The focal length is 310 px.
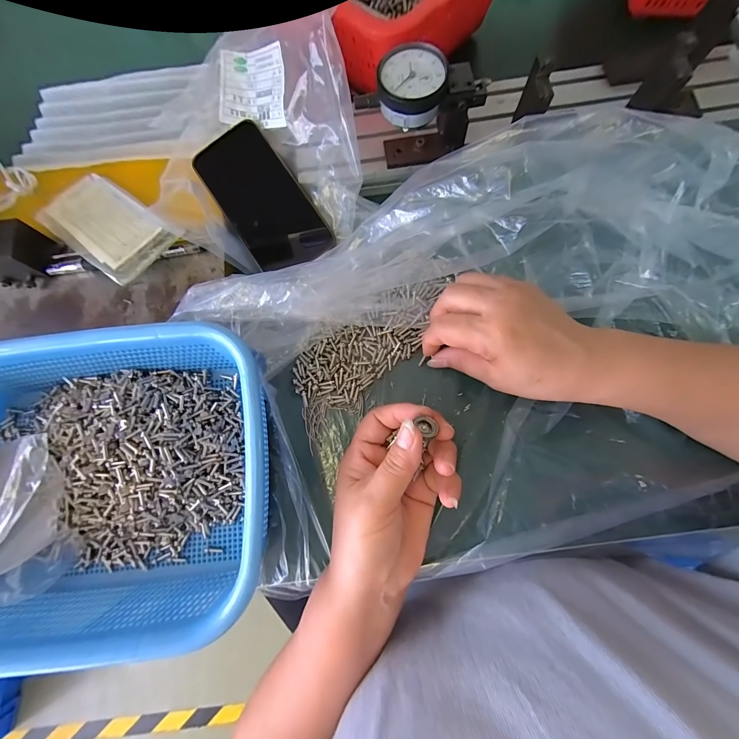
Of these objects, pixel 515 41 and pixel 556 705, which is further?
pixel 515 41

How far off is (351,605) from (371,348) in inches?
7.59

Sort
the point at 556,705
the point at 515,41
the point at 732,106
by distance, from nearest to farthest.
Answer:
1. the point at 556,705
2. the point at 732,106
3. the point at 515,41

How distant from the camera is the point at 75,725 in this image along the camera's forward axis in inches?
35.01

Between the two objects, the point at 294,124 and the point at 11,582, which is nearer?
the point at 11,582

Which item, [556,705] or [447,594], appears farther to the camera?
[447,594]

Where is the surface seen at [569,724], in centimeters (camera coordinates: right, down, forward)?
(9.3, 16.6, 14.7)

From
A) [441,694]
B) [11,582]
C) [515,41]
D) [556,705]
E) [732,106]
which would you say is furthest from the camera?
[515,41]

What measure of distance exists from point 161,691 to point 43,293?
3.987ft

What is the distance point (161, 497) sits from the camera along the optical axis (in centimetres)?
24.8

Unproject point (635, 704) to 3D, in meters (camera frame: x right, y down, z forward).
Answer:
(0.119, 0.150, 0.141)

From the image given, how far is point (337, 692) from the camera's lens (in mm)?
226

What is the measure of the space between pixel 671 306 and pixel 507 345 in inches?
6.36

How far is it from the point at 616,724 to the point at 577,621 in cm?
4.5

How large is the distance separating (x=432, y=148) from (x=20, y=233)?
381mm

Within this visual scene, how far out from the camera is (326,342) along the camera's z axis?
0.292m

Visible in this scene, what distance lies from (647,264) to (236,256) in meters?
0.366

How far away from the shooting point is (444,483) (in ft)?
0.691

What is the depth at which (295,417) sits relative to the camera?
28.2 centimetres

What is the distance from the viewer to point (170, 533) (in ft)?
0.842

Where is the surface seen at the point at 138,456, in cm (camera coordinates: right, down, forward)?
(-17.8, 6.7, 24.3)

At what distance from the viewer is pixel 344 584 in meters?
0.207

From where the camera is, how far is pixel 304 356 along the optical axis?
29.4cm
